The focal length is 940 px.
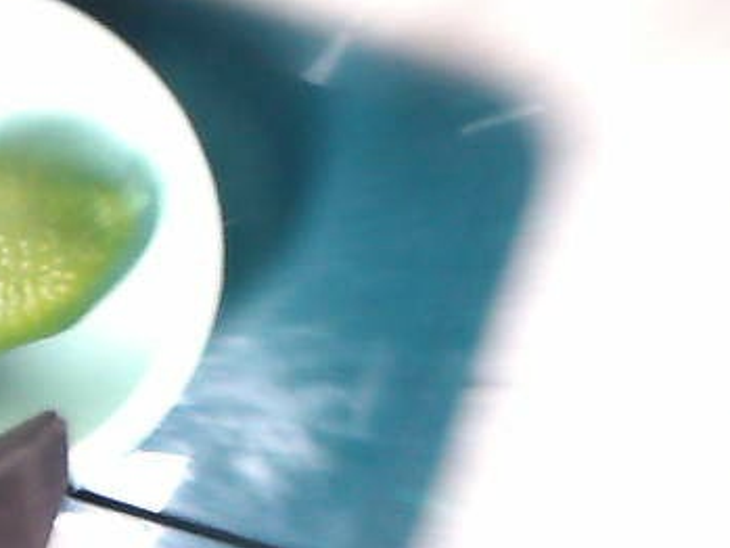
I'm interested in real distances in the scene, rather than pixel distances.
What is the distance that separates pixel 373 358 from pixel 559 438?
0.204ft

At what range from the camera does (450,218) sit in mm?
276

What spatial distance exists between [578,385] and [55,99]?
0.553ft

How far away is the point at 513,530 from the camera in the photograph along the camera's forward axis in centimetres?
29.2

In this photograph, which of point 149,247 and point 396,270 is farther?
point 396,270

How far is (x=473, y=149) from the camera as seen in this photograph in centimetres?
27.3

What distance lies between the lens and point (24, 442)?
11.6 cm

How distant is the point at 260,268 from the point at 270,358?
0.027 meters

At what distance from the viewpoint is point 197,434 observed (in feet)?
0.936

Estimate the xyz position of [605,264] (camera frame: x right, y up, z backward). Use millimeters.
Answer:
(72, 3, -279)

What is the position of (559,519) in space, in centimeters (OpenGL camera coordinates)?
(5.9, -7.5, -29.1)

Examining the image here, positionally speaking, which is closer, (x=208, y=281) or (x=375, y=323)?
(x=208, y=281)

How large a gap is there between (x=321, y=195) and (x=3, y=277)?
0.290ft

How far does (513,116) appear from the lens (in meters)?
0.271

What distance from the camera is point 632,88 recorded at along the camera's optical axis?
0.271 metres

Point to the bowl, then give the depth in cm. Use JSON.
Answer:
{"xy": [168, 153], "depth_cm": 24.7}

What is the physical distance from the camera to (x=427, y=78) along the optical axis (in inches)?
10.60

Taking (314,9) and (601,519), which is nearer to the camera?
(314,9)
